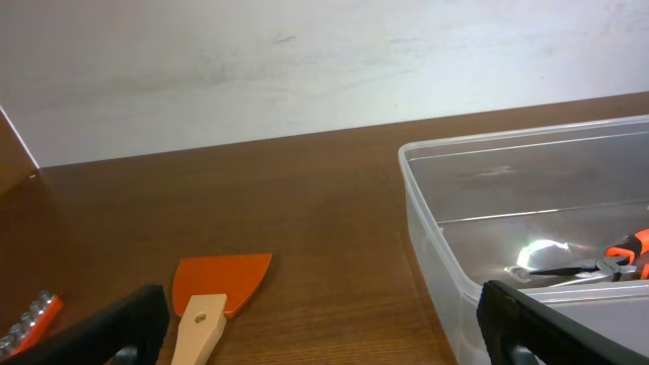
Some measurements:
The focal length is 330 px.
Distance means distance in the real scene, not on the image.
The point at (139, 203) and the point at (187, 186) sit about 70 millimeters from each other.
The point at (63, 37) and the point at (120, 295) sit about 458 millimeters from each other.
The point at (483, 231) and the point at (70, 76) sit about 679 millimeters from each other.
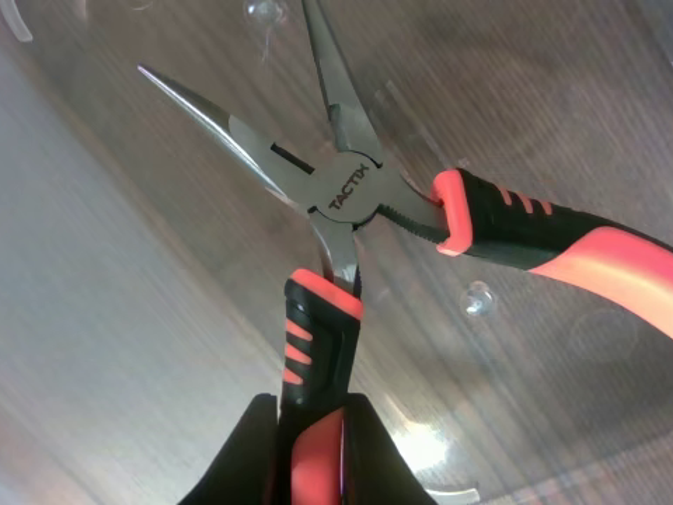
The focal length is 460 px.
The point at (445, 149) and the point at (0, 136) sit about 168 millimeters from each other.
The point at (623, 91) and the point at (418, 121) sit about 59 millimeters from each other.
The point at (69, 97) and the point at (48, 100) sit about 9 millimeters from each other.
